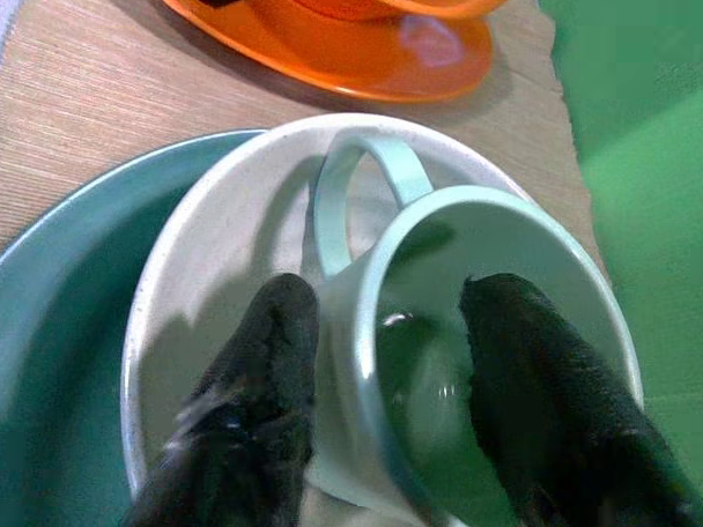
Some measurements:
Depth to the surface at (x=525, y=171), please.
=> approximately 28.0 centimetres
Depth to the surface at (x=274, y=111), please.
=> approximately 20.8 centimetres
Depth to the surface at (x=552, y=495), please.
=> approximately 6.5 centimetres
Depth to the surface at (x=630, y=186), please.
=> approximately 27.6 centimetres
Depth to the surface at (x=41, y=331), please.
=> approximately 12.8 centimetres
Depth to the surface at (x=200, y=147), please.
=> approximately 15.5 centimetres
